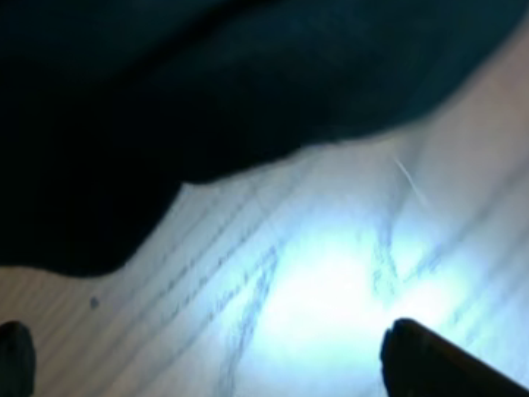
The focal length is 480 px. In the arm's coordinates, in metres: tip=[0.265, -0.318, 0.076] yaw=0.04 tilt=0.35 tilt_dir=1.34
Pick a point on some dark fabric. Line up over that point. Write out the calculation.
Dark fabric: pixel (16, 68)
Spot straight below the gripper: (185, 242)
Offset right in the image ≈ -0.059 m
Offset up in the image ≈ 0.062 m
Image right, in the arm's axes = (cos(yaw), sin(yaw)) = (cos(0.04), sin(0.04)) = (0.999, 0.040)
Image up, in the arm's axes = (-sin(yaw), cos(yaw)) = (-0.040, 0.999)
Move = offset right × image right + offset up × image up = -0.059 × (0.999, 0.040) + 0.062 × (-0.040, 0.999) = (-0.061, 0.060) m
New position = tip + move = (0.265, -0.318) + (-0.061, 0.060) = (0.204, -0.258) m
Distance to move = √((-0.061)² + 0.060²) = 0.086 m
Already lined up (within 0.02 m)? 0.086 ≥ 0.02, so no
